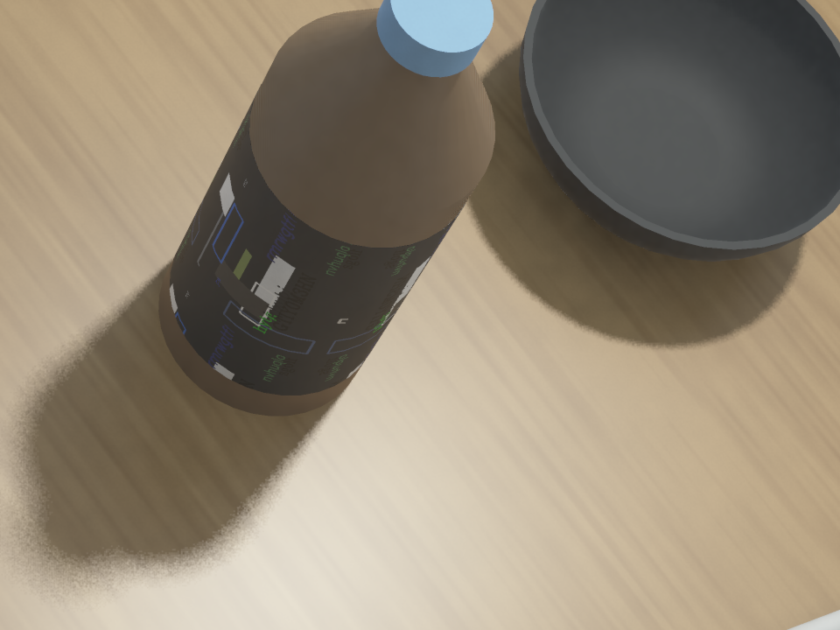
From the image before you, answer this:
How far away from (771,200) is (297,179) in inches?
9.80

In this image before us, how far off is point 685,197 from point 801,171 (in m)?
0.041

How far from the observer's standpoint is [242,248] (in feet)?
3.261

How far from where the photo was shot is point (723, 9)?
116.6 cm

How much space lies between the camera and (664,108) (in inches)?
45.75

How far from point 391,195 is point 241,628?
0.157m

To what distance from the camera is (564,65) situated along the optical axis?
3.771ft

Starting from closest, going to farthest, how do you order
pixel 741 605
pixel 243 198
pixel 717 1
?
pixel 243 198 < pixel 741 605 < pixel 717 1

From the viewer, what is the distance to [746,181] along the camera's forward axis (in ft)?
3.794

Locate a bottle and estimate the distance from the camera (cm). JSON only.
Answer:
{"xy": [330, 203], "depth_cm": 95.2}

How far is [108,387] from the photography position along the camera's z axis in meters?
1.048

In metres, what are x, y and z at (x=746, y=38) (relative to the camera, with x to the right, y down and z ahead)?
(0.114, -0.097, 1.167)

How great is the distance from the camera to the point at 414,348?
108.9cm

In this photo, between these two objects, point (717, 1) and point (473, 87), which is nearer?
point (473, 87)

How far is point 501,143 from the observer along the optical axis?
3.735 feet

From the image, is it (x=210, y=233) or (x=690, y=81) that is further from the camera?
(x=690, y=81)

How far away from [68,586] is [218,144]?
17.1 cm

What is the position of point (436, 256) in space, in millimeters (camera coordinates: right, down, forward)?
(5, -19, 1109)
